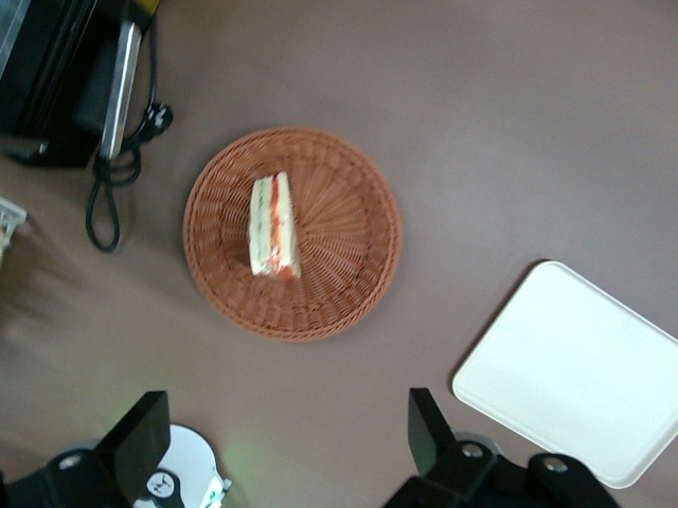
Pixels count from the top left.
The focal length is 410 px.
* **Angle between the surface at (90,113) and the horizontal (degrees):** 5°
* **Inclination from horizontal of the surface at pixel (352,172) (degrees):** 55°
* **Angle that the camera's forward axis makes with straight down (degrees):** 11°
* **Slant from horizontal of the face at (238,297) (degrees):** 47°
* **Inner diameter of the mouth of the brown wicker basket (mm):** 275 mm
